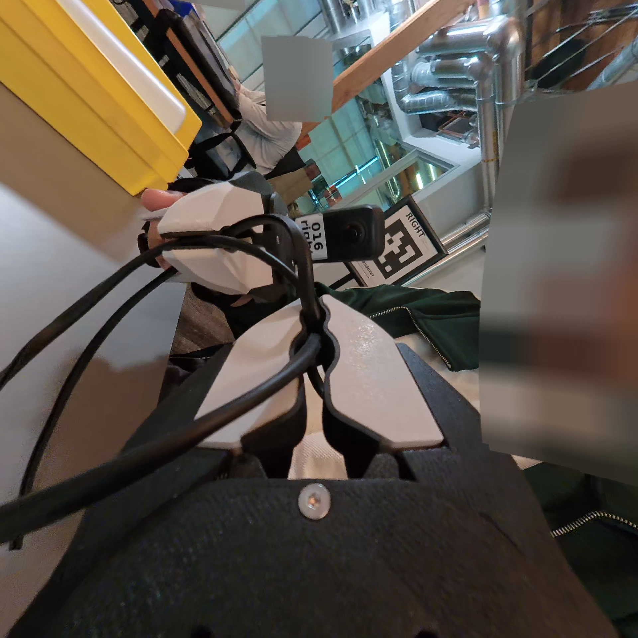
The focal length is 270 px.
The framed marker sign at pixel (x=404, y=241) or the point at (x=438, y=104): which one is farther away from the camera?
point at (x=438, y=104)
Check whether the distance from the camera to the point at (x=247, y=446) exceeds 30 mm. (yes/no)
yes
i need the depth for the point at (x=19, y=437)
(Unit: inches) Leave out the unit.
5.9
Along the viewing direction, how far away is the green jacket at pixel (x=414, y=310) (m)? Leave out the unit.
0.369
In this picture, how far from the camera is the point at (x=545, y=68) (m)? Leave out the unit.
2.238
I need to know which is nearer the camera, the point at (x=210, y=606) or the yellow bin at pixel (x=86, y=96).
point at (x=210, y=606)
